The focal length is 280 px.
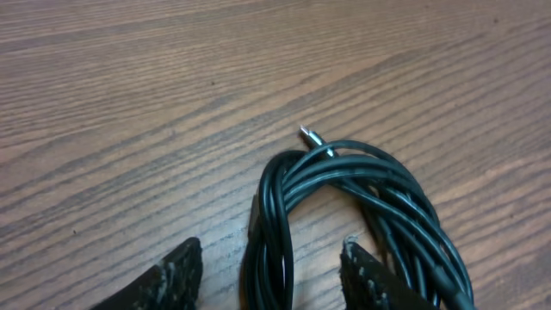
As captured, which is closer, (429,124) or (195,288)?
(195,288)

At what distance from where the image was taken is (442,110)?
217 millimetres

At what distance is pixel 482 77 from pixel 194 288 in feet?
0.923

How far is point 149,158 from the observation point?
0.543 feet

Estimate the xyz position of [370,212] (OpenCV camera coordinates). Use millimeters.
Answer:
(53, 32, 156)

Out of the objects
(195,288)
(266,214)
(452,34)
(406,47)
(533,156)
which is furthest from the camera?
(452,34)

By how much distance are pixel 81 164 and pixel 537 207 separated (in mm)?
287

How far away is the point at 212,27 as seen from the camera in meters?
0.230

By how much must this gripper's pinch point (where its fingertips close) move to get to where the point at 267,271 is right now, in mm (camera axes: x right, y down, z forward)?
(-3, 18, 29)

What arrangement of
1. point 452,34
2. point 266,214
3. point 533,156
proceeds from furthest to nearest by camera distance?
point 452,34
point 533,156
point 266,214

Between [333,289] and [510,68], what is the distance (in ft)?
0.867

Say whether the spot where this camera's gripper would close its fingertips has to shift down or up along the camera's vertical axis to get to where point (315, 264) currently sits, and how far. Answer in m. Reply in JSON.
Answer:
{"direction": "down", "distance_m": 0.024}

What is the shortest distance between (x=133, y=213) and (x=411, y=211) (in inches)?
5.75

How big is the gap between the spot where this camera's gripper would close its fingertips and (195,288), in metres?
0.027

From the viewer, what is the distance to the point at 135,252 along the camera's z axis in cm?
13.9

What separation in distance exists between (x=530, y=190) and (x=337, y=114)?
142mm

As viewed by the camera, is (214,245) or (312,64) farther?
(312,64)

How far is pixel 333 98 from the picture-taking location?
208 millimetres

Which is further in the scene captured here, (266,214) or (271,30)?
(271,30)

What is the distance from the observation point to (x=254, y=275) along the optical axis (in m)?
0.127

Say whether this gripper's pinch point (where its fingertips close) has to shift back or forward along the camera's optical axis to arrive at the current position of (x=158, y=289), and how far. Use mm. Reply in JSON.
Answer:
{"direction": "back", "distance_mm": 33}

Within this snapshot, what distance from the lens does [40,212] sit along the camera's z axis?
0.469 feet

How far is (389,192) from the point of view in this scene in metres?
0.146

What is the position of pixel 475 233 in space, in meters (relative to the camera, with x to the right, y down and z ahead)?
(0.121, 0.048, 0.168)

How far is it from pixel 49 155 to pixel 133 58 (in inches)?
3.41

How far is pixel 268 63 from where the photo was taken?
21.7 cm

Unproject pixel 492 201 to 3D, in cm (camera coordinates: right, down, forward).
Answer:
(14.2, 3.0, 18.1)
